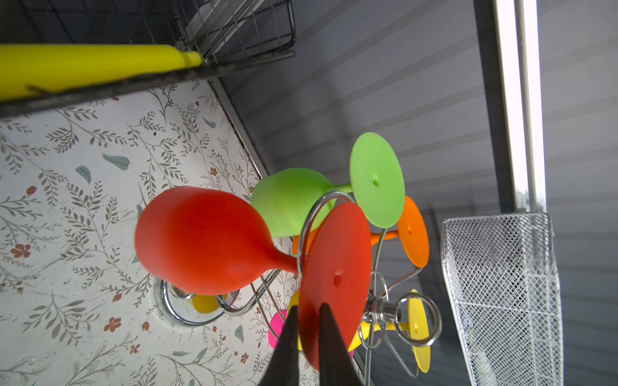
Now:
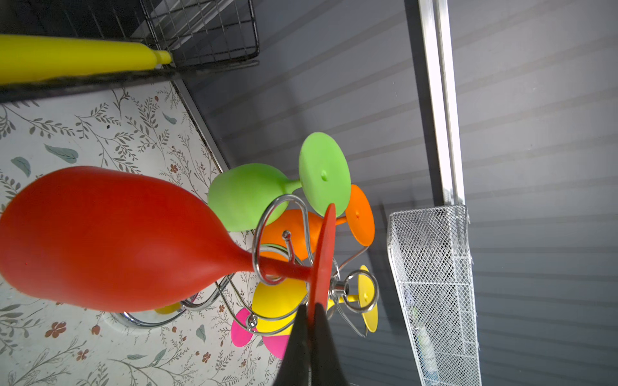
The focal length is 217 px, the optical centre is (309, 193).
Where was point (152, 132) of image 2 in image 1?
[193, 137]
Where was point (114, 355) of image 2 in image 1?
[161, 350]
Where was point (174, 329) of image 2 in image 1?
[214, 329]
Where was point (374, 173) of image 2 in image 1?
[423, 173]
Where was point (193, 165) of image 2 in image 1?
[232, 168]
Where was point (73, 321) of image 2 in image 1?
[127, 317]
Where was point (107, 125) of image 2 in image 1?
[154, 133]
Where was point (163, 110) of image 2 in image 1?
[203, 114]
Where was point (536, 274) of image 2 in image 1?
out of view
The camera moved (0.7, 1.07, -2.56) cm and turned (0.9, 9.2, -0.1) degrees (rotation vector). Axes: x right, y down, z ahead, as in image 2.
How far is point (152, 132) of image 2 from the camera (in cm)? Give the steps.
Match in image 1: (193, 137)
Lens distortion: small
Without the rotation = (193, 137) rotated by (-0.9, -9.2, 0.1) degrees = (144, 135)
Disparity in x = 144 - 152 = -8 px, too small to triangulate
Estimated depth ≈ 39.3 cm
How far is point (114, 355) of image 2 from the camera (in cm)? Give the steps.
Match in image 1: (161, 350)
Lens distortion: small, but non-square pixels can throw off triangulation
Estimated depth ≈ 30.7 cm
